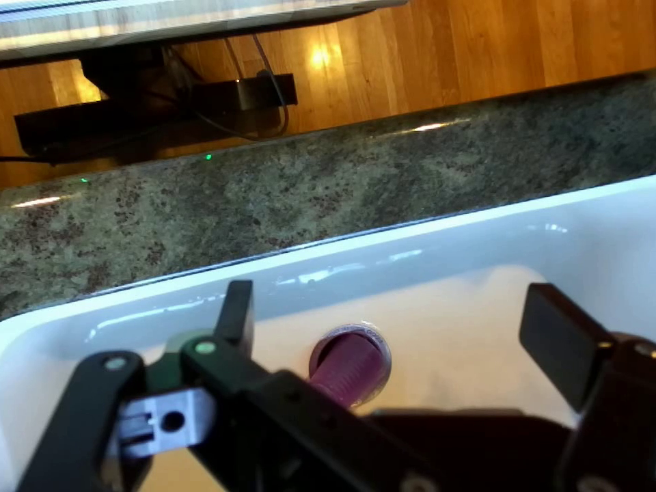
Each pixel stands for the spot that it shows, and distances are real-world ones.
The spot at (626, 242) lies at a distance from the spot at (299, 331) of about 40.6 cm.
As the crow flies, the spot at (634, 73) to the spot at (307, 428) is 50.7 cm.
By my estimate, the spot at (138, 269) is 37.8 cm from the camera.
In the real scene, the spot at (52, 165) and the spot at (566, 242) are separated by 112.4 cm, point to point.
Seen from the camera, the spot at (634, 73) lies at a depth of 46.8 cm.
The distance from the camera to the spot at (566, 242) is 68.2 cm.
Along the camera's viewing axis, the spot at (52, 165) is 118.5 cm out.
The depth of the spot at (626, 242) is 62.0 cm.
